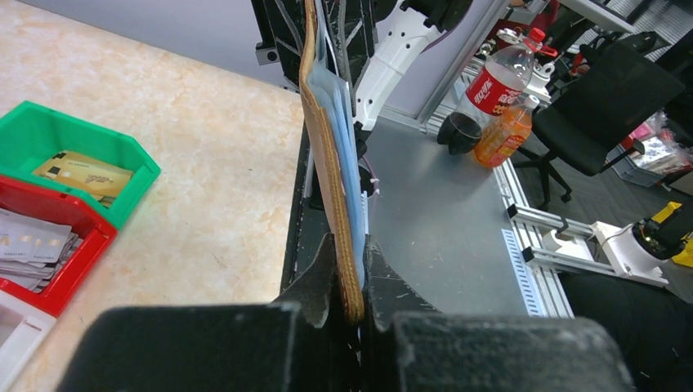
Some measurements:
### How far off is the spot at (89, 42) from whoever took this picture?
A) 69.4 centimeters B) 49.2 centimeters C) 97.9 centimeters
A)

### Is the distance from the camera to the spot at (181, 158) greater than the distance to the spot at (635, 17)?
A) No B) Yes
A)

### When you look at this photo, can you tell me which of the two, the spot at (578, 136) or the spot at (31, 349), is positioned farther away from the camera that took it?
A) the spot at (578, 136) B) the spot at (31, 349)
A)

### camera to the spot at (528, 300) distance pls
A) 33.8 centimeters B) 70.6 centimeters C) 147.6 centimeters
B)

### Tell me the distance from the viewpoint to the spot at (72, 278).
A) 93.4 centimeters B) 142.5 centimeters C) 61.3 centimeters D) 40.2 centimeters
D)

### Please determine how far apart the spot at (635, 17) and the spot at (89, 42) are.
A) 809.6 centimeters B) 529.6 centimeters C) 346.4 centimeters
B)

